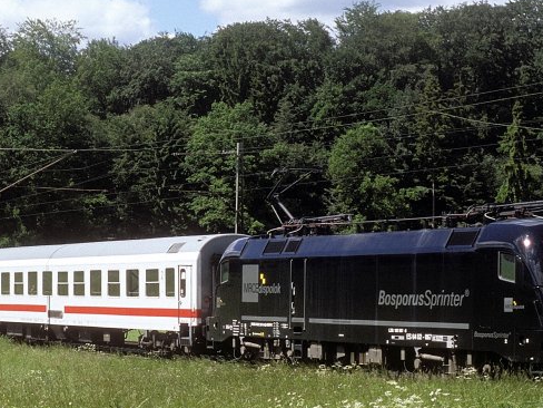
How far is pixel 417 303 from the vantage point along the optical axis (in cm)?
2119

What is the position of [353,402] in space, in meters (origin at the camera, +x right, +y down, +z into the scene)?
(1.07, 2.60, 14.02)

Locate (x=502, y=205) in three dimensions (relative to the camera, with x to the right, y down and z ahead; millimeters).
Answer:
(4390, 42, 20811)

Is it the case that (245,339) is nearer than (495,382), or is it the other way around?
(495,382)

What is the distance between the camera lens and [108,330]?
3259cm

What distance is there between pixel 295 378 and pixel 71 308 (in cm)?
1634

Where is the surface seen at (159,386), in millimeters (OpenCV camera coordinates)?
(-1791, 2918, 17037)

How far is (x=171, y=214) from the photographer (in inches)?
3092

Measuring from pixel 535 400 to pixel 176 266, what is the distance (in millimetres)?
15362

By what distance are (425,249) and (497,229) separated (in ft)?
5.87

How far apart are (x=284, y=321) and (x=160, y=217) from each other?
5485cm

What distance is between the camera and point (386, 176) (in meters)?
74.9

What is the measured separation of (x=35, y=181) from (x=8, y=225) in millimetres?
3960

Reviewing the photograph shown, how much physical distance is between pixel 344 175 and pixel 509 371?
54314 mm

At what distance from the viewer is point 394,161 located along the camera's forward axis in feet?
253

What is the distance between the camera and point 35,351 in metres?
26.7

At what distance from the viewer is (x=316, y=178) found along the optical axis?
257 ft

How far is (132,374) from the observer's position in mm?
19380

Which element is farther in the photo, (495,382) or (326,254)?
(326,254)

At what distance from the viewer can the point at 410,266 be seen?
21.5 m

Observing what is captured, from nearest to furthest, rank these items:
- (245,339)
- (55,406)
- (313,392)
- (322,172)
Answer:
(55,406)
(313,392)
(245,339)
(322,172)

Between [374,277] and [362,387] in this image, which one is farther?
[374,277]

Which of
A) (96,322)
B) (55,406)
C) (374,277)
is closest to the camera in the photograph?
(55,406)
